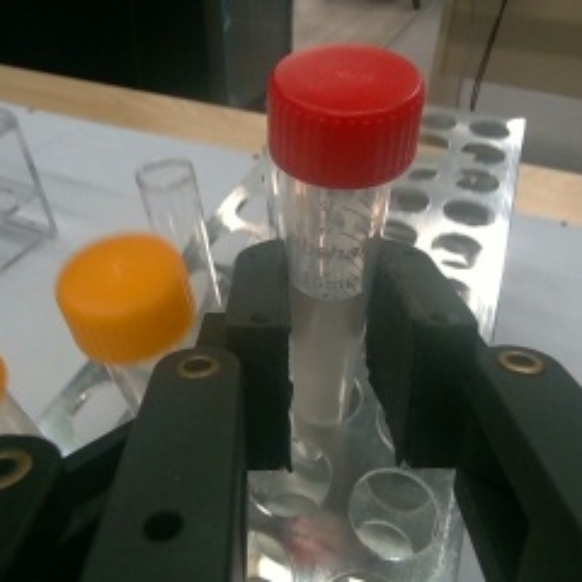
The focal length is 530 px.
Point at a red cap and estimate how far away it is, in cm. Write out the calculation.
Location: (345, 88)
Edge pixels: (267, 117), (420, 117)
Span in pixels = 420 − 267 = 153 px
Real span ≈ 1.9 cm
Distance from the camera = focal length × real span / span in pixels = 530 × 1.9 / 153 = 6.6 cm
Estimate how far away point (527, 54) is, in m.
1.265
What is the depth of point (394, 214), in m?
0.191
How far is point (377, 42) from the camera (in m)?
2.643
